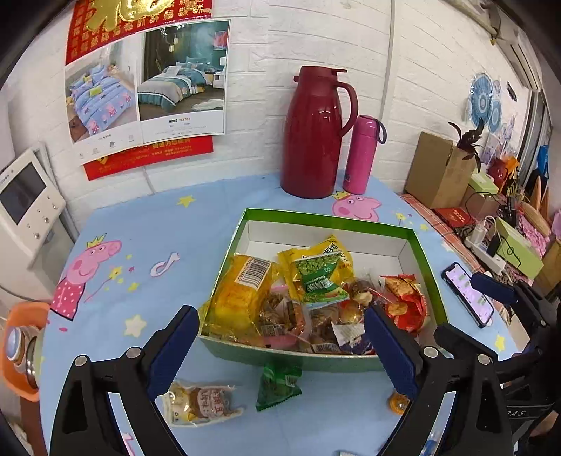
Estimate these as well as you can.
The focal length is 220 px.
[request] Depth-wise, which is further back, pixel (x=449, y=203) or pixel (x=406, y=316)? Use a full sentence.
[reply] Depth comparison of pixel (x=449, y=203) and pixel (x=406, y=316): the farther is pixel (x=449, y=203).
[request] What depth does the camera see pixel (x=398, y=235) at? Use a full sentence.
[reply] Seen from the camera, pixel (x=398, y=235) lies at a depth of 12.8 inches.
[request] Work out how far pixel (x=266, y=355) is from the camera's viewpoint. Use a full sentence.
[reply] By my estimate, pixel (x=266, y=355) is 7.3 inches from the camera.
